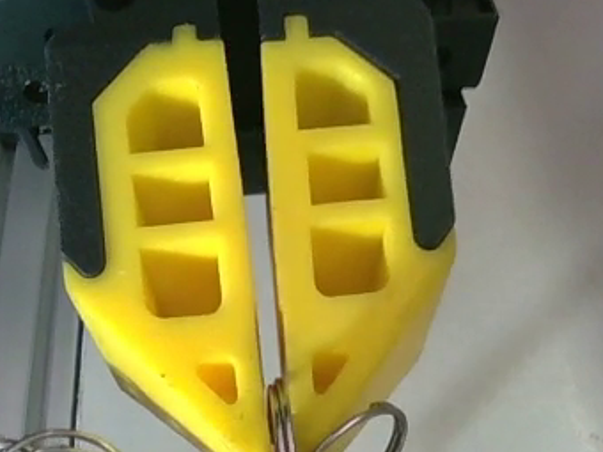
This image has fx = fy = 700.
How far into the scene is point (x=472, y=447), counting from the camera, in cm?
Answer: Roughly 29.9 centimeters from the viewpoint.
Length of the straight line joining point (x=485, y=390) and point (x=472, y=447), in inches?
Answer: Best guess: 1.1 inches.
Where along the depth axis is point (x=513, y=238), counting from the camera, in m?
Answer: It's about 0.367 meters away.
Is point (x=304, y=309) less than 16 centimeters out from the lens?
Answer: Yes.
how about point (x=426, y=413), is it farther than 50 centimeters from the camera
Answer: No.
